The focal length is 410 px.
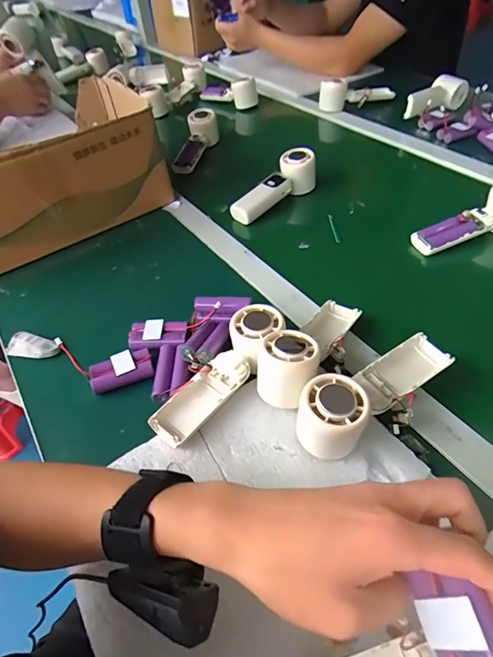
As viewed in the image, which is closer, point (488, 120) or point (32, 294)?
point (32, 294)

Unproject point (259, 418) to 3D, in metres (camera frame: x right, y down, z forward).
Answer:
(0.012, 0.086, 0.395)

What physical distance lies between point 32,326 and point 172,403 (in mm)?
243

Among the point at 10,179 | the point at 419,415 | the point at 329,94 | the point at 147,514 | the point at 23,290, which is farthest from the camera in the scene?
the point at 329,94

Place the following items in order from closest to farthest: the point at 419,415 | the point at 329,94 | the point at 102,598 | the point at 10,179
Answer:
1. the point at 102,598
2. the point at 419,415
3. the point at 10,179
4. the point at 329,94

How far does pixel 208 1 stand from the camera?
4.036ft

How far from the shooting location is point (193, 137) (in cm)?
81.2

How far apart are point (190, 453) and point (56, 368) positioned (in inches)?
7.84

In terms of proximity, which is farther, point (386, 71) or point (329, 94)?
point (386, 71)

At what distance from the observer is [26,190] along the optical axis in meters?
0.536

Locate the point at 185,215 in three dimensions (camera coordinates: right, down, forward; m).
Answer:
(-0.100, -0.185, 0.683)

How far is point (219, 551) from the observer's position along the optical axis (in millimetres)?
210

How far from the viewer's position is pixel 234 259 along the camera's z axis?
0.592 m

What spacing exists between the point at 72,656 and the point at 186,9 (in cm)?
150.3

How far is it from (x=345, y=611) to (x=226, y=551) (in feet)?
0.199

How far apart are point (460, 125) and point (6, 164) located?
753mm

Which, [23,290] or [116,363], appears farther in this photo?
[23,290]

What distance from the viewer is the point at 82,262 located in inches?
23.93

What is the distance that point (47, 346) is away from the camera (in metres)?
0.482

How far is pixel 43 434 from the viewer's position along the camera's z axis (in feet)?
1.478

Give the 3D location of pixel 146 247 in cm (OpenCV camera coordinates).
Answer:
(-14.6, -11.9, 60.8)

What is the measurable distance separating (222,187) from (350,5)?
2.757 ft

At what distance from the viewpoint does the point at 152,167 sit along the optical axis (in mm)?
637
